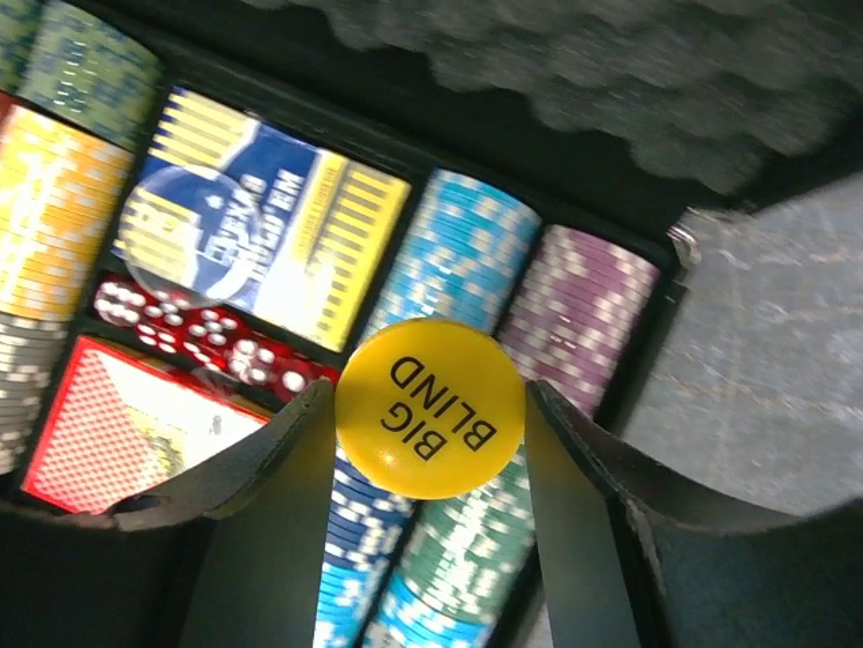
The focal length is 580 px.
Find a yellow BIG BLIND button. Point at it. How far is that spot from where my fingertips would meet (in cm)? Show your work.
Where the fingertips would meet: pixel (433, 393), depth ~ 14.9 cm
Yellow BIG BLIND button: pixel (430, 385), depth ~ 14.5 cm
Forward = object depth - fingertip depth = 14.5 - 14.9 = -0.4 cm
Right of the fingertips ~ -0.1 cm
Down from the fingertips ~ -0.2 cm
Distance = sqrt(forward**2 + right**2 + down**2) = sqrt((-0.4)**2 + (-0.1)**2 + (-0.2)**2) = 0.5 cm
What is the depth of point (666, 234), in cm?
19.2
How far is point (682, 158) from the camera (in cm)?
17.5
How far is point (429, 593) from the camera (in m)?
0.195
